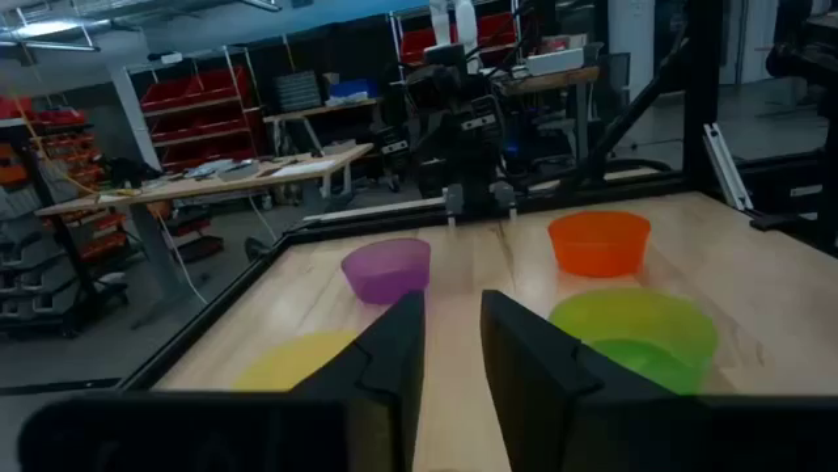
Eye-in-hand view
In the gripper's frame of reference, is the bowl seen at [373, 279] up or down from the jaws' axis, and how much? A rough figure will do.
Move the gripper 168 millimeters down.

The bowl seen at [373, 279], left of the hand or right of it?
That's left.

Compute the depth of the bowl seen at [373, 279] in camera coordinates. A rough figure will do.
Estimated at 521 millimeters.

